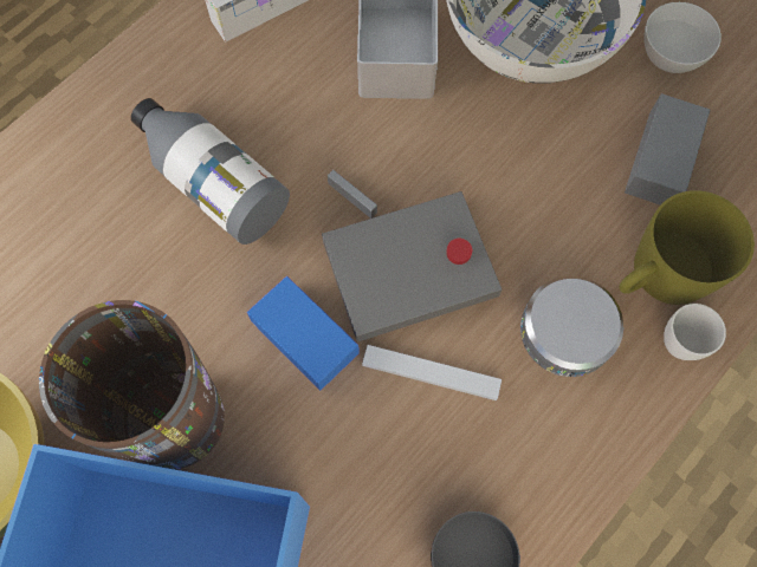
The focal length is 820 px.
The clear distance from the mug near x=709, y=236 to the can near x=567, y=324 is 0.3 inches.
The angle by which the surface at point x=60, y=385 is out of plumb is 1°.
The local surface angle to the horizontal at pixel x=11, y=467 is 0°.
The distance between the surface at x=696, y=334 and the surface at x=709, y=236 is 3.6 inches.
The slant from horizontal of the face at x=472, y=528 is 0°.
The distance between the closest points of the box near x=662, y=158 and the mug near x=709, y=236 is 0.7 inches.
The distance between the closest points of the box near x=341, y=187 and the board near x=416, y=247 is 0.3 inches.
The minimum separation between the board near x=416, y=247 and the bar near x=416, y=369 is 0.3 inches.
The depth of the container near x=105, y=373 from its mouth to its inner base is 6.7 inches.
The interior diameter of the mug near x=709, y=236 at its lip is 3.2 inches.
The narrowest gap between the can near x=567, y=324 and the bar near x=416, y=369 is 1.4 inches.
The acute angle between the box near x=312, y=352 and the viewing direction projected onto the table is 46°.
